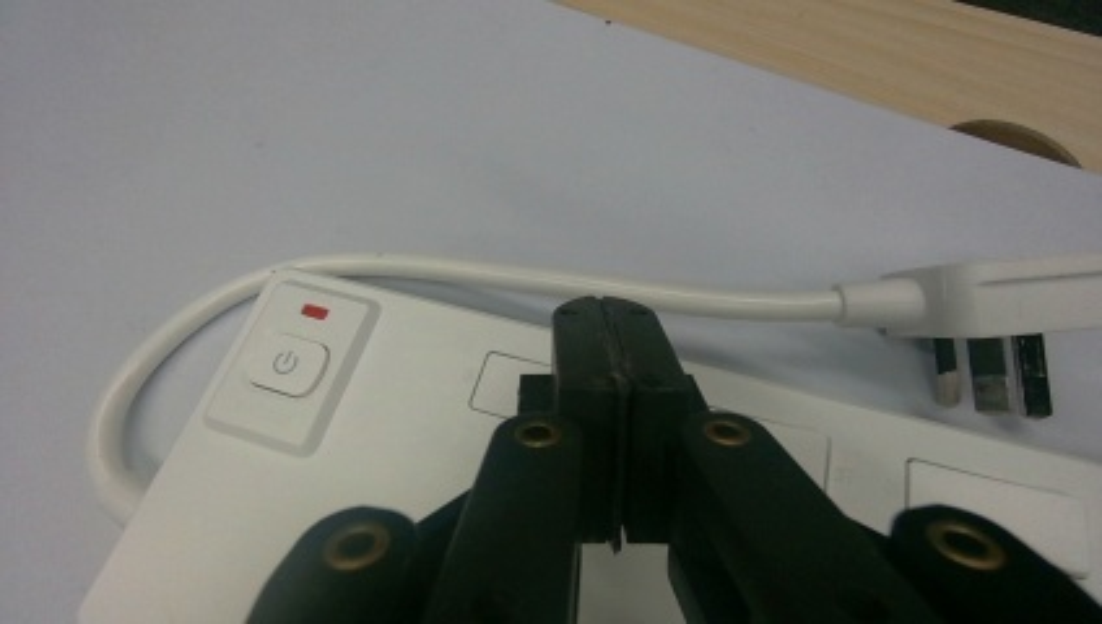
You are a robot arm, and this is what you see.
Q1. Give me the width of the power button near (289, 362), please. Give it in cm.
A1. 1.2 cm

